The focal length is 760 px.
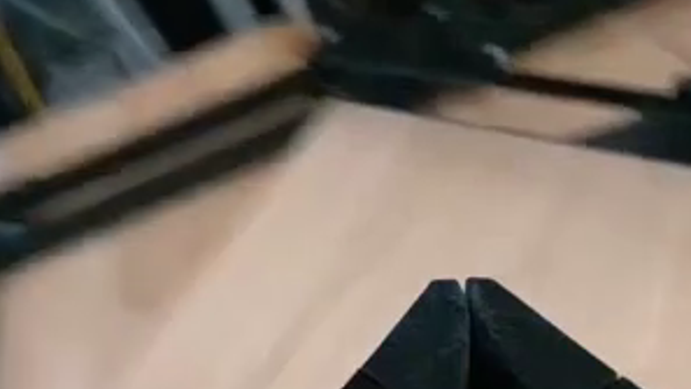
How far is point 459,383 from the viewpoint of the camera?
0.076 m

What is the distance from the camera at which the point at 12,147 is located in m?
0.675

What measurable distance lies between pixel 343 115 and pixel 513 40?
251 mm

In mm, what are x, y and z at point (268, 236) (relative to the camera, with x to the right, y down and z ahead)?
(-31, 17, 315)

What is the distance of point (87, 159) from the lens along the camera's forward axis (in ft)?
2.045

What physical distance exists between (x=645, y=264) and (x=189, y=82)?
48.4 cm

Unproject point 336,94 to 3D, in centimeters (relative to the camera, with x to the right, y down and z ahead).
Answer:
(-0.6, -7.8, 58.3)

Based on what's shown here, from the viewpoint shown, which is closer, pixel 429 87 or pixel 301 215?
pixel 301 215

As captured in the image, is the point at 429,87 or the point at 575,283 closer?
the point at 575,283

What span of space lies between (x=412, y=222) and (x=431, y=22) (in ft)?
0.889

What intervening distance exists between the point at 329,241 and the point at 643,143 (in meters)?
0.226

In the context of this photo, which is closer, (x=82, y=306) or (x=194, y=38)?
(x=82, y=306)

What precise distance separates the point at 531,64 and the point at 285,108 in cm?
19.2

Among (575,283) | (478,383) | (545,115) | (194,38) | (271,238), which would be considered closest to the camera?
(478,383)

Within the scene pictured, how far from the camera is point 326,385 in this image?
260 millimetres

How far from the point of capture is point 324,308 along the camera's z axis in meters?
0.281

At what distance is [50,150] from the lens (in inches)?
25.85

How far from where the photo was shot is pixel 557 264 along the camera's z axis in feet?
0.865

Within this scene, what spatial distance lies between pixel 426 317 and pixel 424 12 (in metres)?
0.462

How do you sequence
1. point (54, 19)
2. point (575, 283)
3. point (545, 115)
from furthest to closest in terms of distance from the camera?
point (54, 19) → point (545, 115) → point (575, 283)

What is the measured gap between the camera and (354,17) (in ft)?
1.771

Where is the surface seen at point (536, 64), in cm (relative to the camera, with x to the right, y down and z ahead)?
(14.3, -9.8, 55.5)

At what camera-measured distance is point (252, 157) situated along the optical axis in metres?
0.579
